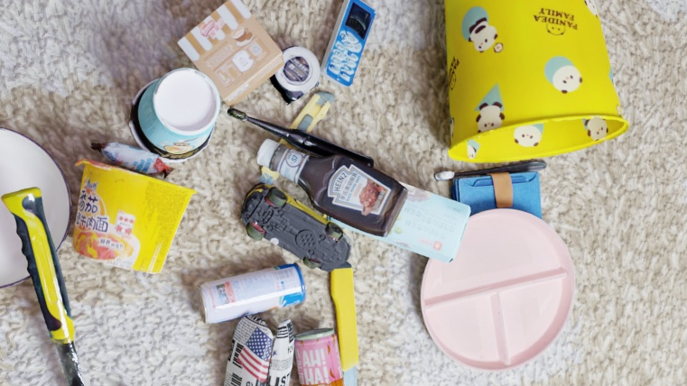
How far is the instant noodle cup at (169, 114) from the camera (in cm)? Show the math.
Edges: (175, 69), (175, 161)
Physical span across the line of sight ≈ 11.2 cm
Span in pixels = 161 - 69 = 92 px
Focal length ≈ 830 px
Distance from the camera = focal length × physical span / span in pixels = 830 × 11.2 / 92 = 101.0 cm
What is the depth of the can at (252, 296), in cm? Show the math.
Edges: (202, 305), (303, 280)
Physical span across the line of sight ≈ 13.3 cm
Span in pixels = √((303 - 202)² + (305 - 280)²) = 104 px
Distance from the camera = focal length × physical span / span in pixels = 830 × 13.3 / 104 = 106.1 cm
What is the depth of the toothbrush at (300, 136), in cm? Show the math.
Edges: (227, 111), (370, 166)
Physical span across the line of sight ≈ 20.1 cm
Span in pixels = √((370 - 227)² + (166 - 111)²) = 153 px
Distance from the camera = focal length × physical span / span in pixels = 830 × 20.1 / 153 = 109.0 cm
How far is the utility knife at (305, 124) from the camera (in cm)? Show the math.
Edges: (328, 91), (261, 182)
Physical span across the line of sight ≈ 15.0 cm
Span in pixels = √((328 - 261)² + (182 - 91)²) = 113 px
Distance from the camera = focal length × physical span / span in pixels = 830 × 15.0 / 113 = 110.2 cm
